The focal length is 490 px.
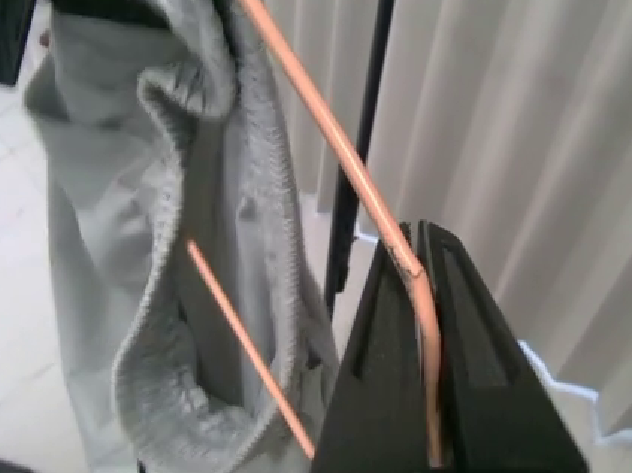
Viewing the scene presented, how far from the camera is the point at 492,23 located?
44.09 inches

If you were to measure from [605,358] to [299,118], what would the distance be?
127.0 cm

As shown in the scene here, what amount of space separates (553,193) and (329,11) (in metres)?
0.878

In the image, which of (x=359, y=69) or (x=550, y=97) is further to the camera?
(x=359, y=69)

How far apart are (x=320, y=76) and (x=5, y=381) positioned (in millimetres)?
1242

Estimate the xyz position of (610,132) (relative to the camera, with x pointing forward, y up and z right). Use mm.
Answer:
(1002, 234, 654)

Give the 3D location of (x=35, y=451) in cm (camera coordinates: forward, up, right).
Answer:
(115.1, -48.9, -63.2)

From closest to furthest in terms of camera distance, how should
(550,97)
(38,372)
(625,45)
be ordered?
(625,45) → (550,97) → (38,372)

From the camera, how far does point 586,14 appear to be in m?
0.953

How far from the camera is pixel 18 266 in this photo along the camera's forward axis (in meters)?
1.570

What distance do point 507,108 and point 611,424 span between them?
89.4cm

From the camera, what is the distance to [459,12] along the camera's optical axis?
115.4cm

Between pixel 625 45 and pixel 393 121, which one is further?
pixel 393 121

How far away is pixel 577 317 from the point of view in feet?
4.025

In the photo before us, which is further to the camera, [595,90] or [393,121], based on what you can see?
[393,121]

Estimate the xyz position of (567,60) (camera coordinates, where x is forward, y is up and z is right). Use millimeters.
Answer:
(1016, 393, 557)

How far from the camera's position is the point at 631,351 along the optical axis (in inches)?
45.26

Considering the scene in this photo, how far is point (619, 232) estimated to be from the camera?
1.064 m

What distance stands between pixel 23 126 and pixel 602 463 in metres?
2.444

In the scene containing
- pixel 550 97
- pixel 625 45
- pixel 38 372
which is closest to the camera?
pixel 625 45

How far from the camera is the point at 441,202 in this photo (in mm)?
1500

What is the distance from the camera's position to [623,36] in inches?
35.47

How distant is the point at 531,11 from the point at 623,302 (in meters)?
0.731
